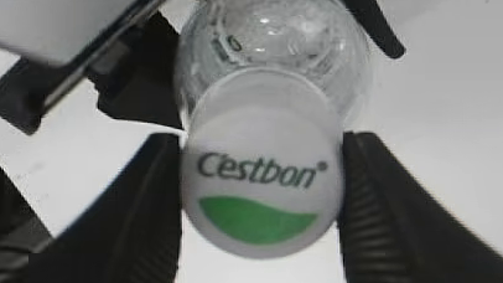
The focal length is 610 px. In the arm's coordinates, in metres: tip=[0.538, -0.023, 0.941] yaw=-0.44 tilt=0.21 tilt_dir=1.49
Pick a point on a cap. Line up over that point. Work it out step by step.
Cap: at (260, 193)
Going straight down, the gripper lands at: (263, 179)
Error right in the image ≈ 0.000 m
Error up in the image ≈ 0.002 m
Image right, in the arm's axes = (cos(yaw), sin(yaw)) = (cos(-0.44), sin(-0.44)) = (0.905, -0.426)
Image up, in the arm's axes = (-sin(yaw), cos(yaw)) = (0.426, 0.905)
Move = error right * image right + error up * image up = 0.000 * (0.905, -0.426) + 0.002 * (0.426, 0.905) = (0.001, 0.002) m
Target = tip + move = (0.538, -0.023) + (0.001, 0.002) = (0.539, -0.021) m
Distance to move = sqrt(0.001^2 + 0.002^2) = 0.002 m
Lined up before the move (within 0.02 m)? 0.002 < 0.02, so yes
